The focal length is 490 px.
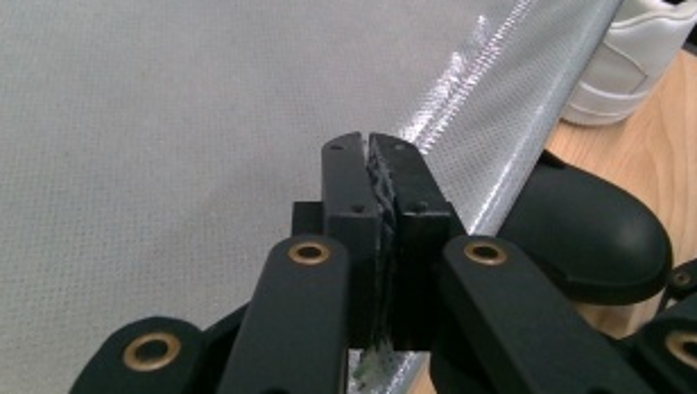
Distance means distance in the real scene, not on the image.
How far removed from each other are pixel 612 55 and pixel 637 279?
15.6 centimetres

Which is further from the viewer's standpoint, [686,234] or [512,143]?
[686,234]

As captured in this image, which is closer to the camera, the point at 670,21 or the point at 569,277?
the point at 569,277

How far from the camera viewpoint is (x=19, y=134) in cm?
13.2

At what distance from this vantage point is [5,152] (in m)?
0.129

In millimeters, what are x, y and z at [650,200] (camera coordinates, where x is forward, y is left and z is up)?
(382, -225, -2)

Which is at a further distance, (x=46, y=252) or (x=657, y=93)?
(x=657, y=93)

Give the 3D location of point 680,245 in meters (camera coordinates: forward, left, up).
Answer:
(0.367, -0.236, -0.034)

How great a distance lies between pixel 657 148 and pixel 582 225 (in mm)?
163

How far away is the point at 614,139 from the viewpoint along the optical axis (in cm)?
40.5

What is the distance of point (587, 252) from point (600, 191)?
45 millimetres

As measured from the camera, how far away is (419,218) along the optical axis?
0.262ft

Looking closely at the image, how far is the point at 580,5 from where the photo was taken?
0.155 metres

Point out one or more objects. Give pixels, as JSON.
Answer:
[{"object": "grey fabric", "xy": [87, 103]}]

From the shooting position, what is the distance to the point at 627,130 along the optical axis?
0.412 meters

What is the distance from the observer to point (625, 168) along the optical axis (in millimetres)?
392

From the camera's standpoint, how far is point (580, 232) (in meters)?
0.299

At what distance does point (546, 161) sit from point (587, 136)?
0.329ft
